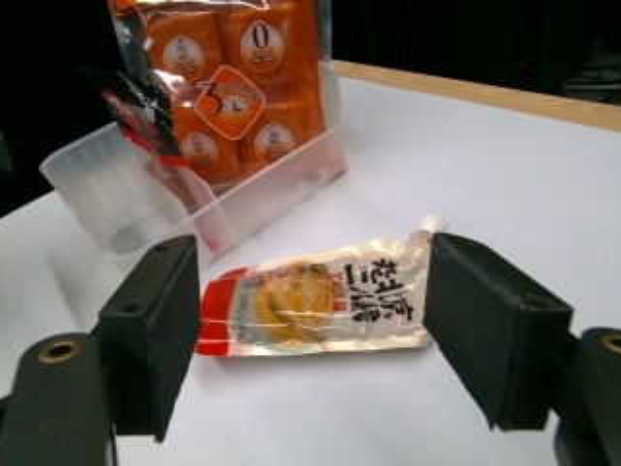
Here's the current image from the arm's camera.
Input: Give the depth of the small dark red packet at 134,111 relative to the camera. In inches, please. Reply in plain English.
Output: The small dark red packet at 134,111 lies at roughly 11.6 in from the camera.
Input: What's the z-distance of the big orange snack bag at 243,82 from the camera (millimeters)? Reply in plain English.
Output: The camera sees the big orange snack bag at 243,82 at a depth of 350 mm.
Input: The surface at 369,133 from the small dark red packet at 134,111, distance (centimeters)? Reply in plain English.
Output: The direct distance between the surface at 369,133 and the small dark red packet at 134,111 works out to 23.4 cm.
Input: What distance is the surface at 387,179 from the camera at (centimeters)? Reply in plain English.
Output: In camera coordinates, the surface at 387,179 has a depth of 36.8 cm.
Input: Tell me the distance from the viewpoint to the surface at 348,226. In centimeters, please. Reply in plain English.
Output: The range from the camera to the surface at 348,226 is 33.1 cm.
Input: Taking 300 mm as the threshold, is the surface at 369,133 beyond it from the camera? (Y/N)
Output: Y
